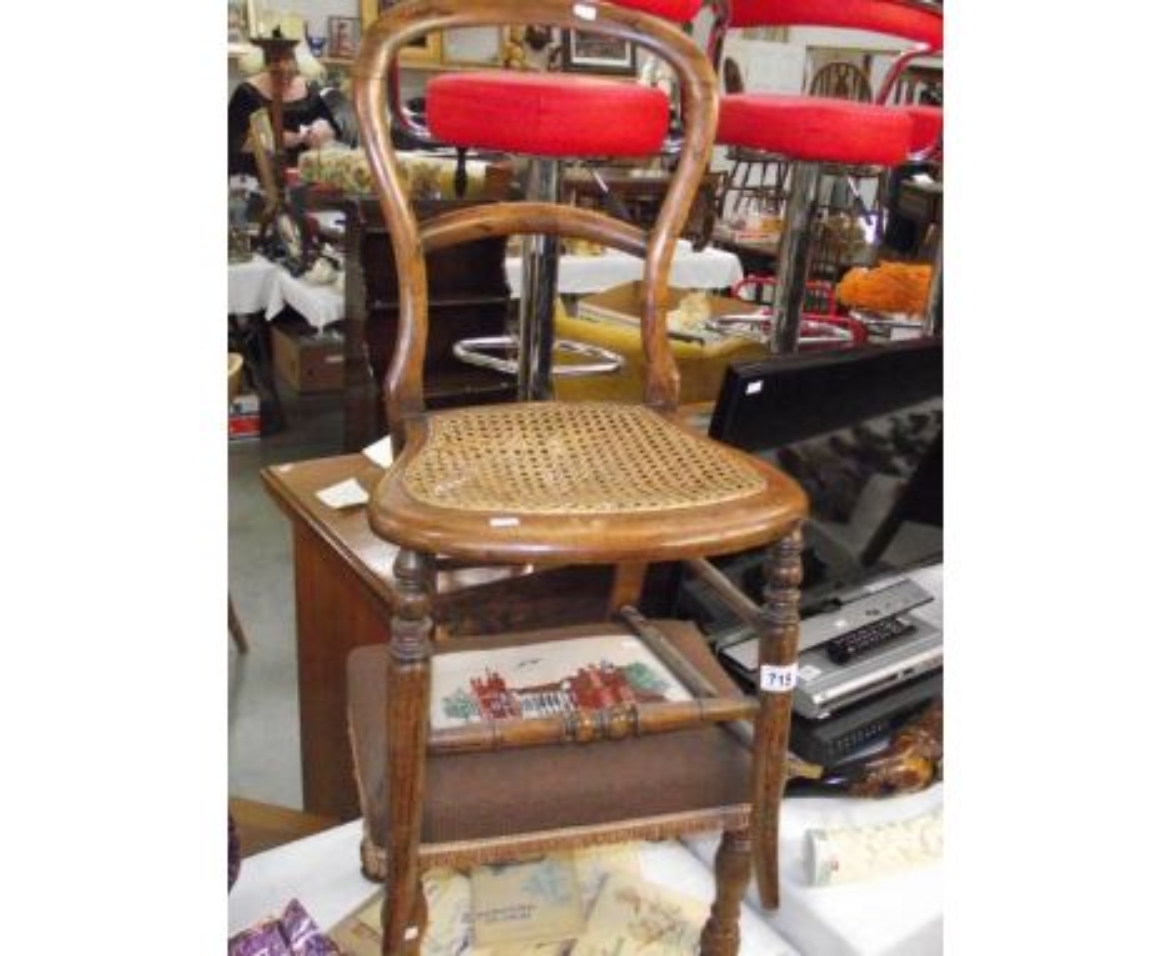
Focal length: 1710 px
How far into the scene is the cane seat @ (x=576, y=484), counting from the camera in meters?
1.69 m
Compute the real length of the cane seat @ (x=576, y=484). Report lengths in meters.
0.41 m
